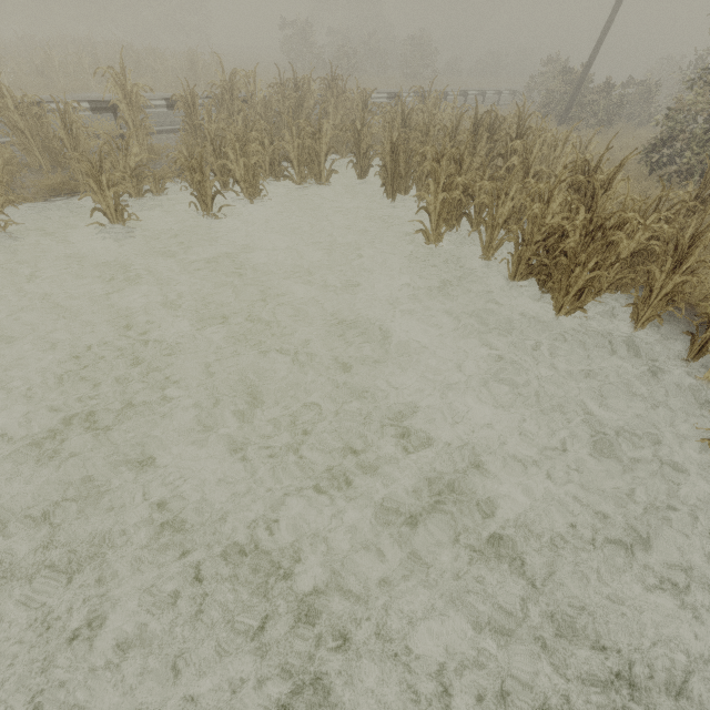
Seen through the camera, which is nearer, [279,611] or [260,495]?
[279,611]

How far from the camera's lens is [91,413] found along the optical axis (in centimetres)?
408

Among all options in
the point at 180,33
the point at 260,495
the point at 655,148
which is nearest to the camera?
the point at 260,495

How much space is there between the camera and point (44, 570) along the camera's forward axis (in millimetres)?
2900

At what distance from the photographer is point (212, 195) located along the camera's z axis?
277 inches

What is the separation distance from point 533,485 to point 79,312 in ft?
21.7

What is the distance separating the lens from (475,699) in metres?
2.46

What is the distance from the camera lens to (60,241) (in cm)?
706

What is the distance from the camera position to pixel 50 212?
7207 mm

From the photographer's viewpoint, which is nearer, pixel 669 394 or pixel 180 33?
pixel 669 394

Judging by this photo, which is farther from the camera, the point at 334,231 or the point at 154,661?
the point at 334,231

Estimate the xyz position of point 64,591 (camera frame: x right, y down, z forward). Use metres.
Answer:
(-2.29, 1.87, 2.80)

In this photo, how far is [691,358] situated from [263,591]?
5797mm

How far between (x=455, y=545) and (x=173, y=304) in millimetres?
5280

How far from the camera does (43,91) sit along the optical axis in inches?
611

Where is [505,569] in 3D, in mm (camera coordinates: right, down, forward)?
(1285, 1835, 3035)

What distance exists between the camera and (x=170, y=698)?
2.40m

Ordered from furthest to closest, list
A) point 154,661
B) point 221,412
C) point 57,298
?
1. point 57,298
2. point 221,412
3. point 154,661

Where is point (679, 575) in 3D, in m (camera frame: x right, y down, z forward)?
(2.72, 1.84, 2.97)

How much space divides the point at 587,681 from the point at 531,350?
140 inches

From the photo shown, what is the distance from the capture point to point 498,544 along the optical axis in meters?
3.18

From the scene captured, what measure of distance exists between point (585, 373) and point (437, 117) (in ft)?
28.0
